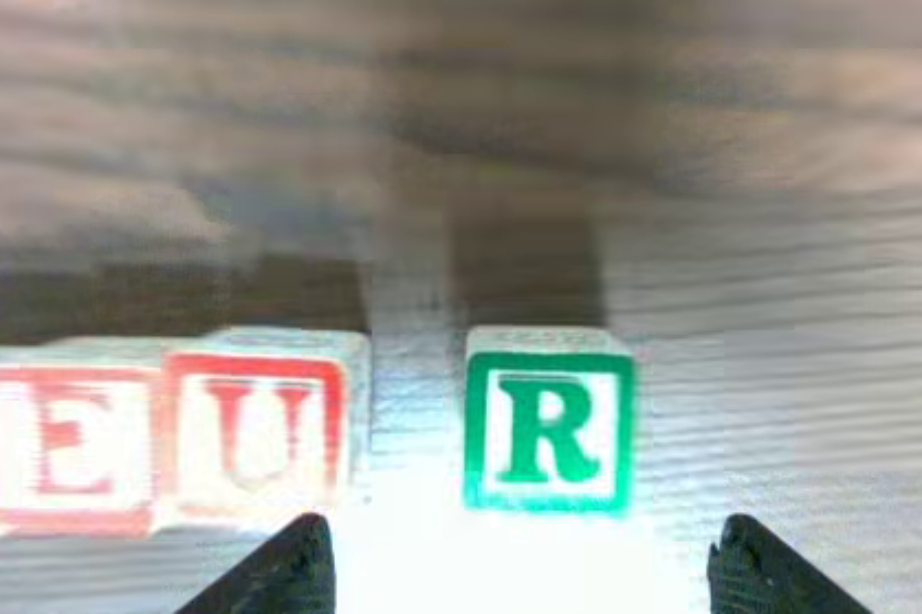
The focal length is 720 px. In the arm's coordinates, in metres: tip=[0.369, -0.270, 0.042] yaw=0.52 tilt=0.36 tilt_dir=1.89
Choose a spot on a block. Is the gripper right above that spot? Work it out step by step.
Block: pixel (549, 403)
Where the gripper would land: (503, 511)
Error right in the picture ~ 0.006 m
Error up in the picture ~ 0.017 m
Picture right, in the arm's axes = (cos(yaw), sin(yaw)) = (cos(0.52), sin(0.52)) = (0.868, 0.497)
Picture up, in the arm's axes = (-sin(yaw), cos(yaw)) = (-0.497, 0.868)
Move = error right * picture right + error up * picture up = 0.006 * (0.868, 0.497) + 0.017 * (-0.497, 0.868) = (-0.003, 0.018) m
Target = tip + move = (0.369, -0.270) + (-0.003, 0.018) = (0.366, -0.252) m
Length of the move = sqrt((-0.003)**2 + 0.018**2) = 0.018 m
Lined up (within 0.02 m)? 0.018 < 0.02, so yes
